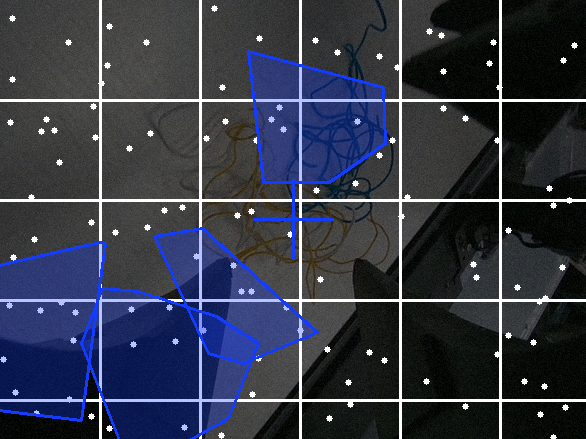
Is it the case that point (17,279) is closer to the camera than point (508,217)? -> Yes
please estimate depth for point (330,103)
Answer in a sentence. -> Its depth is about 272 millimeters.
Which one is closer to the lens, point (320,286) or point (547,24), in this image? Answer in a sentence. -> Point (547,24) is closer.
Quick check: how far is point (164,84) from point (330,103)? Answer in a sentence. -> I get 127 millimeters.
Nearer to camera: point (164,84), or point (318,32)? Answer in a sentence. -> The closer one is point (164,84).
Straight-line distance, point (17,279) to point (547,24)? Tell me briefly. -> Around 260 millimeters, point to point.
